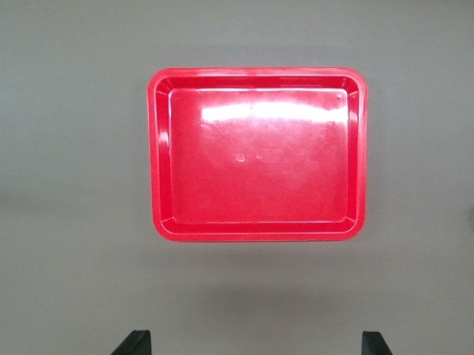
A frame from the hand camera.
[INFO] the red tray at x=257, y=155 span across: 33.8cm
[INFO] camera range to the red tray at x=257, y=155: 58.4cm
